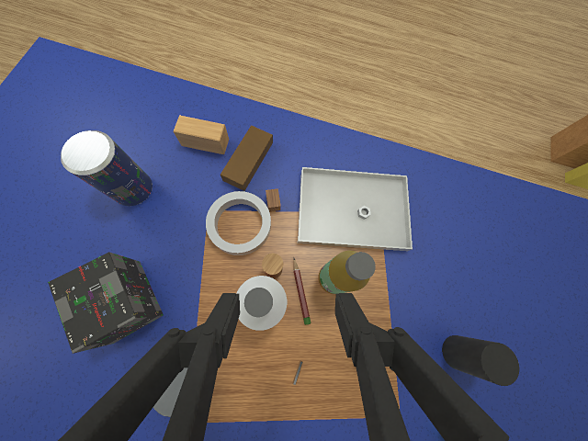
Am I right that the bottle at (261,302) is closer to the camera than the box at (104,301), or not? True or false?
True.
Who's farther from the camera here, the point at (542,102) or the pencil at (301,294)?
The point at (542,102).
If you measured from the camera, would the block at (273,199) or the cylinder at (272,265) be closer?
The cylinder.
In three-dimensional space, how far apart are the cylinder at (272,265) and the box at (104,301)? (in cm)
Approx. 21.0 cm.
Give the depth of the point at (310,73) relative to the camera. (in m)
Approx. 1.354 m.
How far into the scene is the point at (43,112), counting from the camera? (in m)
Approx. 0.495 m.
